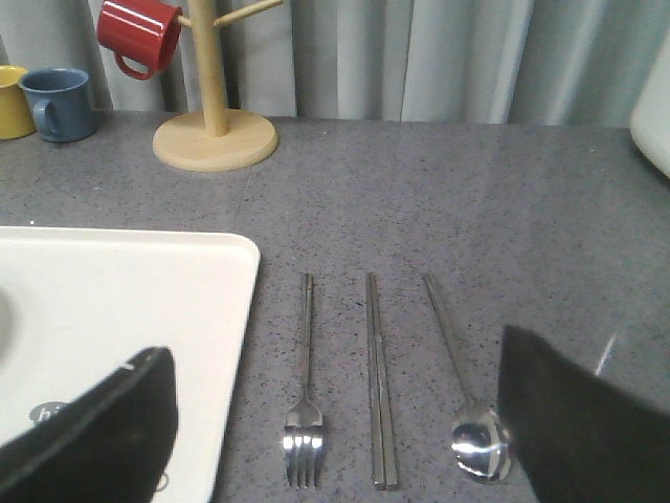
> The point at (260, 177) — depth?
0.58 m
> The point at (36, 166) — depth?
0.58 m
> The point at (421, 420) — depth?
0.34 m
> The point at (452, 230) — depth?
0.51 m
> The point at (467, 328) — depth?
0.40 m
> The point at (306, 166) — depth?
0.60 m
